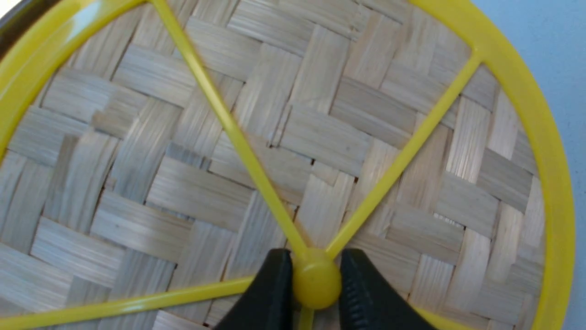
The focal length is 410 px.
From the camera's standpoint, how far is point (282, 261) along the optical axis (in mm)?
104

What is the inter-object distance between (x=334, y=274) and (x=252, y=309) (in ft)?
0.090

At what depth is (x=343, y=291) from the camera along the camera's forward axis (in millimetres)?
106

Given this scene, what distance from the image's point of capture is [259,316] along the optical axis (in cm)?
8.1

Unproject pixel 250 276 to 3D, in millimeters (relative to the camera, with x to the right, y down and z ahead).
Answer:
(-14, 28, 113)

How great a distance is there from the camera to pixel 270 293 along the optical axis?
89 mm

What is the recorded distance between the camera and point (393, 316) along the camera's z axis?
0.080 metres

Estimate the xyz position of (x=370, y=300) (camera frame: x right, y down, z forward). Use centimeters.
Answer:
(1.4, 2.7, 8.6)

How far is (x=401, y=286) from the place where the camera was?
0.117 metres

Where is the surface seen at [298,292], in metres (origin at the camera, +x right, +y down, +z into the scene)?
(-0.001, 0.030, 0.103)

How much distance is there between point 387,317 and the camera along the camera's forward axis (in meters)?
0.079

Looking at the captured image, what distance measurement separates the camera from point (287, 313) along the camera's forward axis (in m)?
0.095

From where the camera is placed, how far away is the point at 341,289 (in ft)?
0.348
